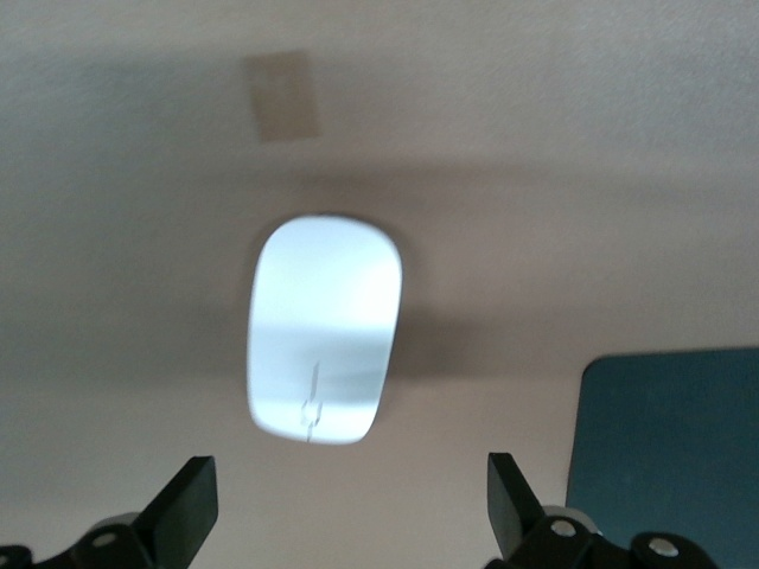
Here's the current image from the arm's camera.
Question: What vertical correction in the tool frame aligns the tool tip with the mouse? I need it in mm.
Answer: 56 up

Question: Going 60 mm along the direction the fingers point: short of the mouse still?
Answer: no

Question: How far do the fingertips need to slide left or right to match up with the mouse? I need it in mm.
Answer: 14 left

